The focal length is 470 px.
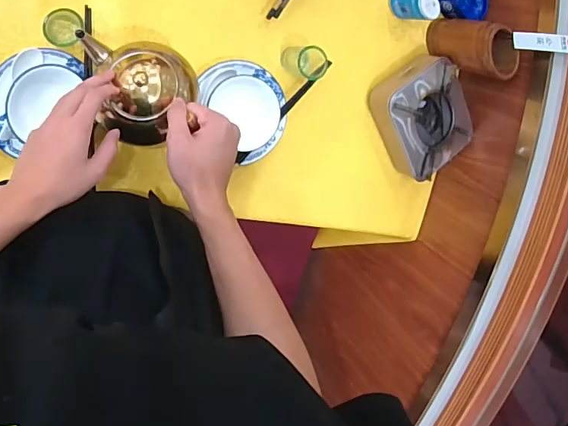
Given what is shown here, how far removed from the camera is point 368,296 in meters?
1.109

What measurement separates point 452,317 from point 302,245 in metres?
0.453

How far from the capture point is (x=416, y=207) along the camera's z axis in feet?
3.136

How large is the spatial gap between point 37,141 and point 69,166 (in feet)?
0.177

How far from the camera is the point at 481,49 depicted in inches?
28.42

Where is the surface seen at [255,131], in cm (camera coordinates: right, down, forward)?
(-3.8, -12.2, 69.5)

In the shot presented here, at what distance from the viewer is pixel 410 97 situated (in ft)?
2.532

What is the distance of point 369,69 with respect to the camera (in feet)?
2.610

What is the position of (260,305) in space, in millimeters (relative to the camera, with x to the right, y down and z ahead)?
(-24, 96, 484)

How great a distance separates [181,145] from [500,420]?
1.294 meters

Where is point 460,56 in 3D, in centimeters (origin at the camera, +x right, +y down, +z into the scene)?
(34.0, -28.8, 78.5)

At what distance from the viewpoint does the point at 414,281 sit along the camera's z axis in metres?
0.975

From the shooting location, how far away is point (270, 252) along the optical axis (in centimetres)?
103.9

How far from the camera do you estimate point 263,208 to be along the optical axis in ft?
2.569

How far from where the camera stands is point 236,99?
0.662 m
